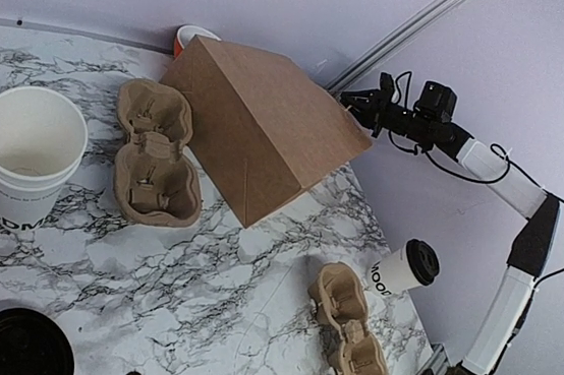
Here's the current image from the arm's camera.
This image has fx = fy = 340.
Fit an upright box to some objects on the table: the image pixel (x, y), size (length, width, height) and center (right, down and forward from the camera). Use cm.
- cardboard cup holder: [156, 184]; [20.9, 10.1, 4.8]; [-16.3, -4.2, 40.1] cm

